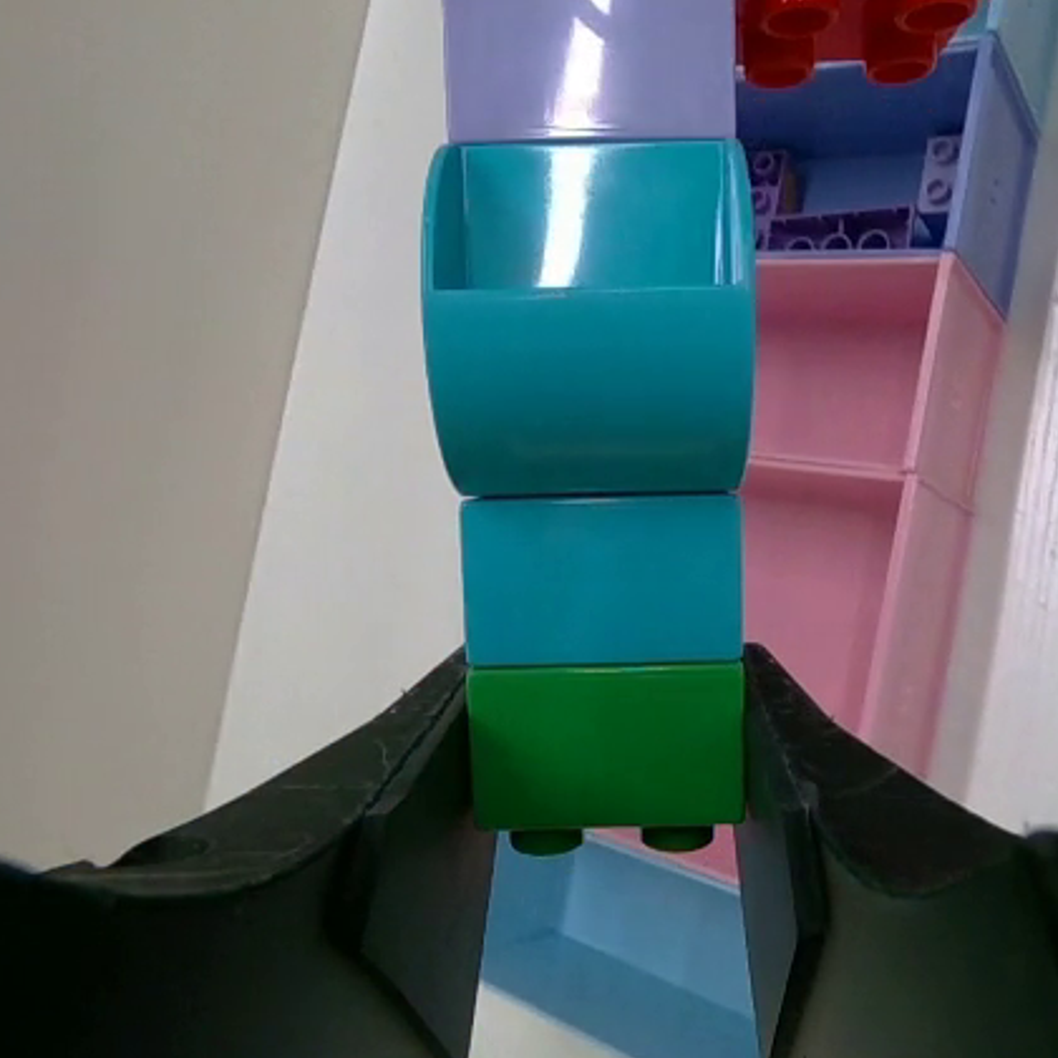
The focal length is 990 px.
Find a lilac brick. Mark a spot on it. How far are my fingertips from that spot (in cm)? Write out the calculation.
Where the fingertips would meet: pixel (613, 663), depth: about 14.9 cm
Lilac brick: pixel (557, 49), depth: about 10.7 cm
Forward = object depth - fingertip depth = 10.7 - 14.9 = -4.2 cm
Right of the fingertips: about -0.4 cm
Down from the fingertips: about -7.1 cm
Total distance = sqrt(forward^2 + right^2 + down^2) = sqrt((-4.2)^2 + (-0.4)^2 + (-7.1)^2) = 8.3 cm
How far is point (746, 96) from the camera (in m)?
0.391
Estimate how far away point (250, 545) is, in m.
0.615
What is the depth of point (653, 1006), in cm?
39.5
